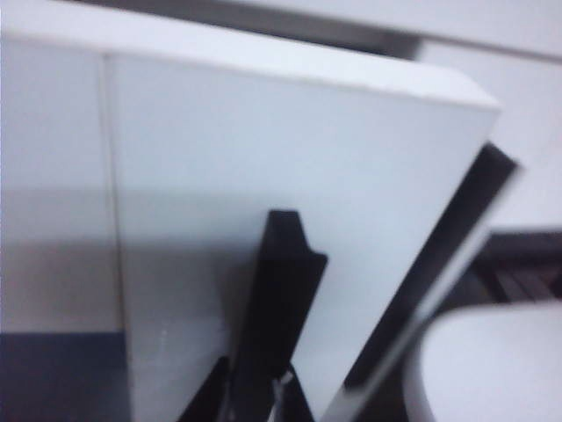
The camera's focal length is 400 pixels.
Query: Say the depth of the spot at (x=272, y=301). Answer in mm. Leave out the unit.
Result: 70
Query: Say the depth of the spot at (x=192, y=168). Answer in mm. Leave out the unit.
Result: 66
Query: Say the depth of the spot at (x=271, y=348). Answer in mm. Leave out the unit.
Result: 79
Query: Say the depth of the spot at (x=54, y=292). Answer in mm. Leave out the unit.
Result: 77
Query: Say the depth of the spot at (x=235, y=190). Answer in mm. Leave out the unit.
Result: 71
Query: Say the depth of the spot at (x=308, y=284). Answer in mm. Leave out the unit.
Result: 68
